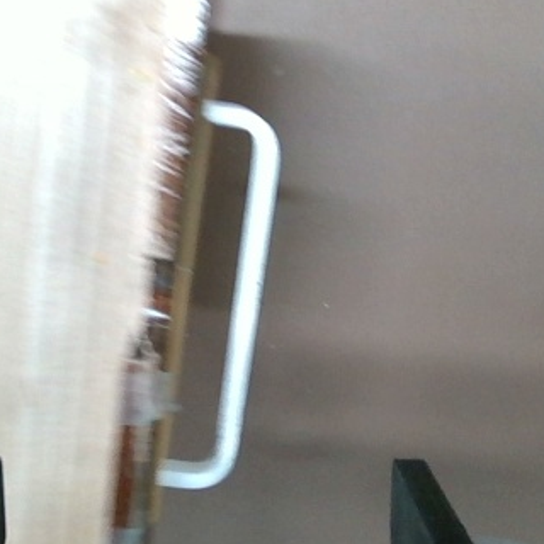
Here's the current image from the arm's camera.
How far ahead of the fingertips is the white handle, measured along the gripper's pointing direction?
A: 0.119 metres B: 0.510 metres C: 0.193 metres D: 0.314 metres
A
Compared with the jaws, is the white handle on the left or the right?
A: right B: left
B
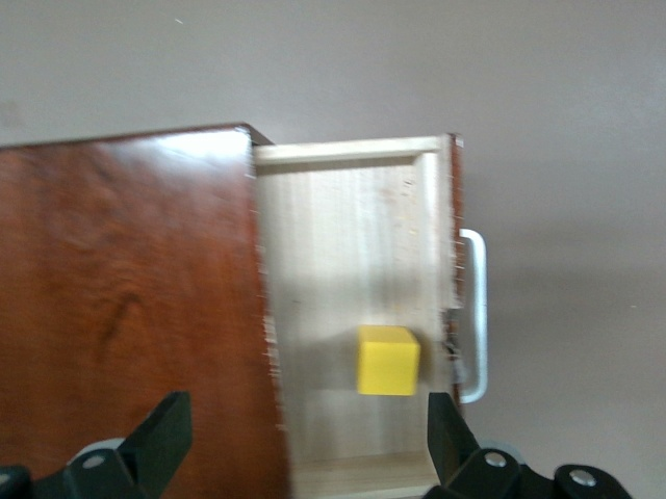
How far ahead of the fingertips is the handle, measured along the gripper's pointing direction?
A: 0.429 metres B: 0.210 metres C: 0.301 metres D: 0.147 metres
B
Compared with the jaws, is the handle on the left or the right?
A: left B: right
B
